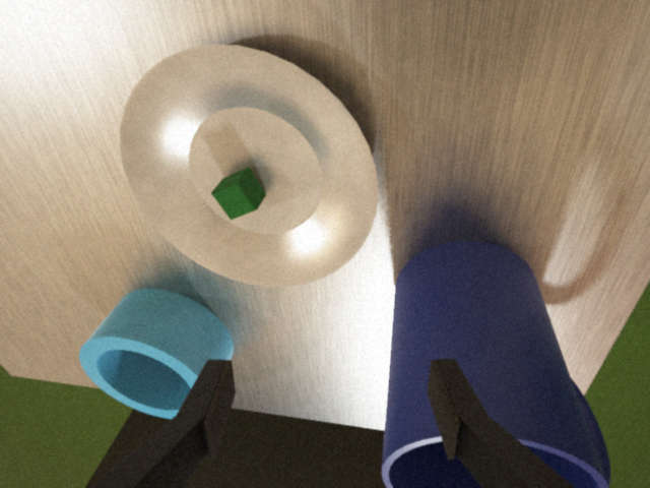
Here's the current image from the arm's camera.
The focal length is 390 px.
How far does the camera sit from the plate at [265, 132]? 0.201 m
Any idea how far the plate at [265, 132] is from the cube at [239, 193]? 0.034 m
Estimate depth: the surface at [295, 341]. 0.308 m
